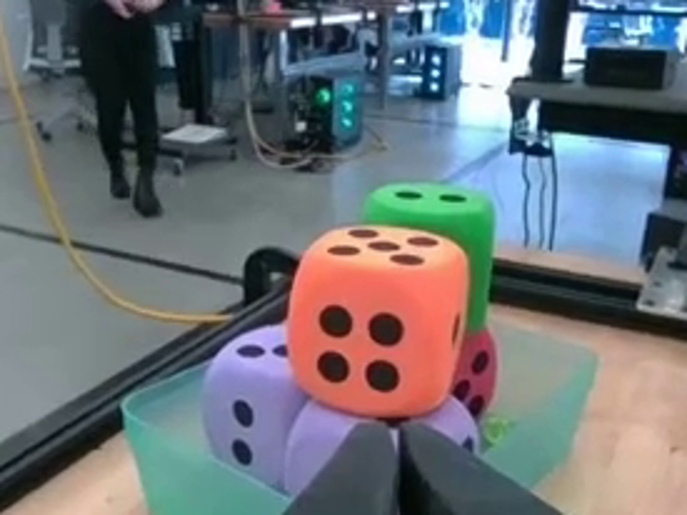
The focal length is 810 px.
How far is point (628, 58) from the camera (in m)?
1.094
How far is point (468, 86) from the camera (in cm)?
533.4
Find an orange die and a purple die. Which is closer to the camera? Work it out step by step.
Orange die: pixel (378, 296), depth ≈ 38.9 cm
Purple die: pixel (256, 398), depth ≈ 45.6 cm
Depths: 38.9 < 45.6
Closer: orange die
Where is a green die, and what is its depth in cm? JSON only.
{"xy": [445, 211], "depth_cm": 47.3}
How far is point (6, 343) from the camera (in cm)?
250.7
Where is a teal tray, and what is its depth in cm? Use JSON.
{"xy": [206, 498], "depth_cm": 42.4}
